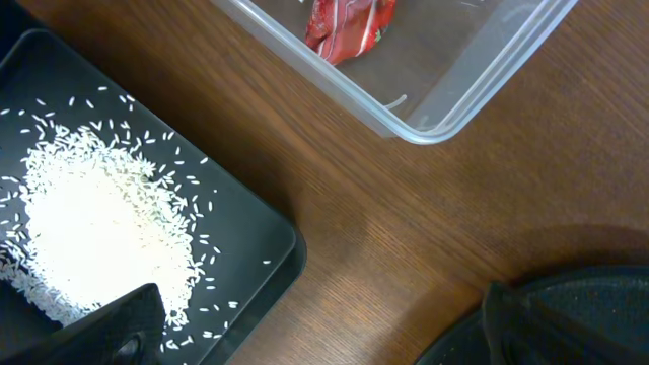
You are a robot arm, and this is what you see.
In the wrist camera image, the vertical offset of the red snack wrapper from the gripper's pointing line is 7 cm up.
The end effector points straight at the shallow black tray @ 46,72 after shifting 20 cm left and 4 cm up.
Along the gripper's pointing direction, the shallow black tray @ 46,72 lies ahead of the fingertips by 17 cm.
